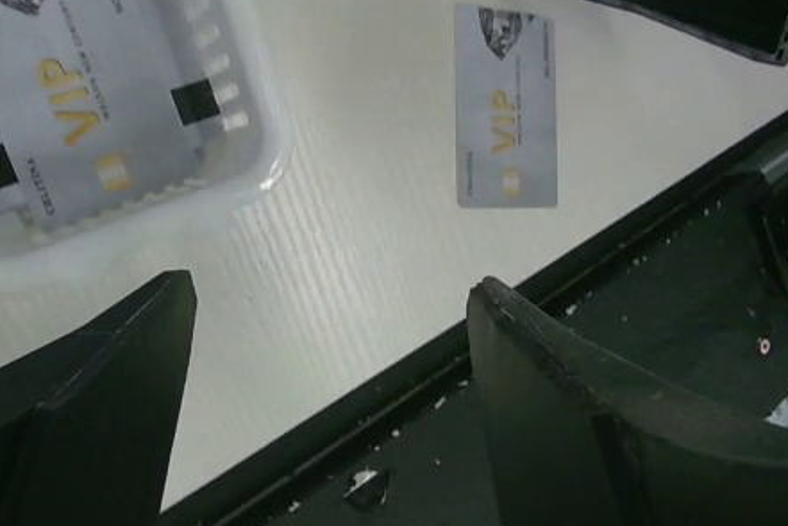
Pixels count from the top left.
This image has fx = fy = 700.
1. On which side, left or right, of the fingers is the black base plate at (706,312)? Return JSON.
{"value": "right"}
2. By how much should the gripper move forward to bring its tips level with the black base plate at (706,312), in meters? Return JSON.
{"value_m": 0.10}
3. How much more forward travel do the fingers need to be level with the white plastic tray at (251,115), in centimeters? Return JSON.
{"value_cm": 8}
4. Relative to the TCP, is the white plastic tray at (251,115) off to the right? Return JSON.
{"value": false}
